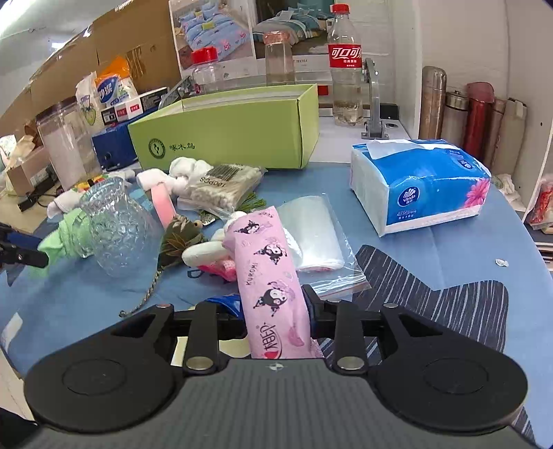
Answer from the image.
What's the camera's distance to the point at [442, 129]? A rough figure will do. About 19 in.
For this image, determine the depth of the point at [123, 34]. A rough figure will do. About 20 in.
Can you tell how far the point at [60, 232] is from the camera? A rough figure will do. About 8 in.
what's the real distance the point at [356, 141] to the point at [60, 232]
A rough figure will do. About 17 in.
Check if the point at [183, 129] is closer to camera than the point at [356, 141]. Yes.
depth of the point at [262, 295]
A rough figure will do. About 4 in.
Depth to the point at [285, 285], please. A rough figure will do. About 4 in.
